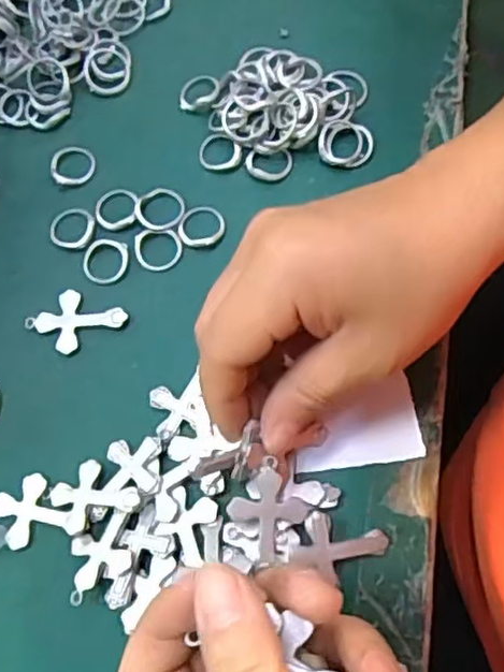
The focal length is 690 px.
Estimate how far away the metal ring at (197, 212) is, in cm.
31.5
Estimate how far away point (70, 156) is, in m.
0.329
